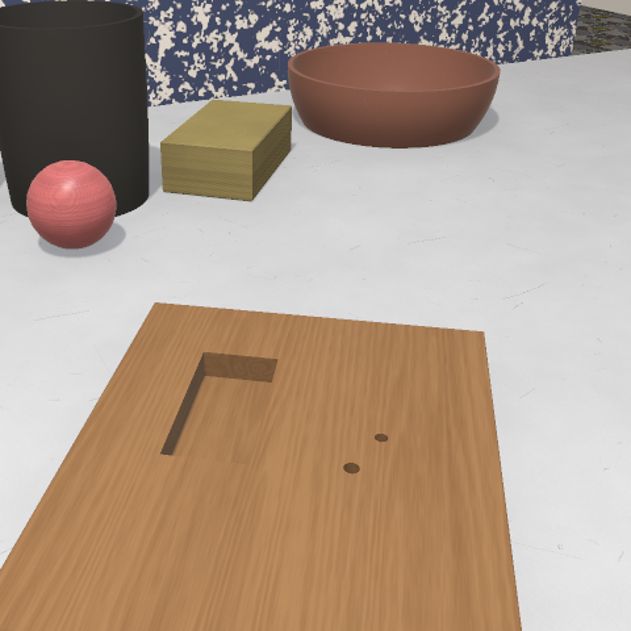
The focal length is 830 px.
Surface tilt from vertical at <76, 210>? 13°.
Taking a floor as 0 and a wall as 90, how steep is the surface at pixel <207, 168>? 90°.
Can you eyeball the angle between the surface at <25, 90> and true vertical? 1°.
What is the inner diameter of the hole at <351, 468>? 5 mm.
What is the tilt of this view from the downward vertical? 60°.
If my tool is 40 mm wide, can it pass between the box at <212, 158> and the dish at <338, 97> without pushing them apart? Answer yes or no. No.
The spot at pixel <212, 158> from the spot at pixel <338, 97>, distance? 119 mm.
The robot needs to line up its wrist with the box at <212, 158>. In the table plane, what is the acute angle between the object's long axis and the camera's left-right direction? 78°.
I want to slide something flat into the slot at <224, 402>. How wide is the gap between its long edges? 27 mm.
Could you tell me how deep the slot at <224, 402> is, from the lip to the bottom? 10 mm.
